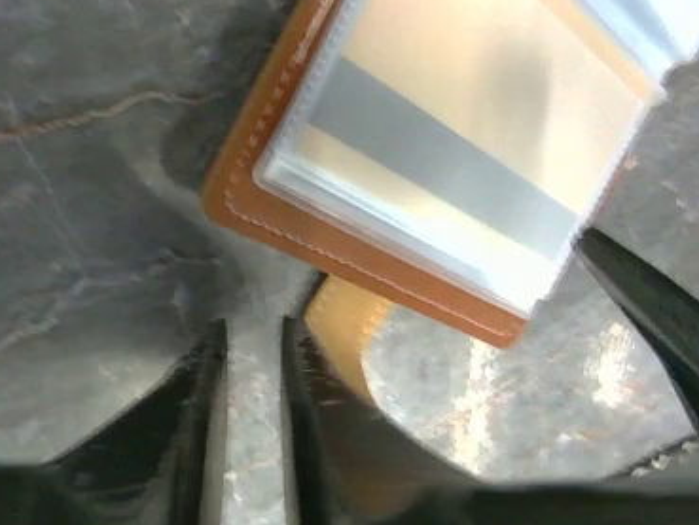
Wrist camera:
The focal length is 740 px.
1. How far from the camera would you say pixel <192, 361> is in cm? Roughly is fine. Leave out the unit.
12
2. Say whether pixel <690, 4> is located less than 30 cm from the camera that shot this.
yep
3. Quick one: how much further out is pixel <686, 277> than pixel <249, 470> in cm? Roughly is fine. Leave out the unit.
8
4. Taking pixel <0, 410> as the closer one, how much farther is pixel <402, 395> in cm? Roughly is fine. Leave out the unit.
6
5. Estimate how far from the lens pixel <391, 404> is. I need it in cm. Roughly is fine. Leave out the unit.
19
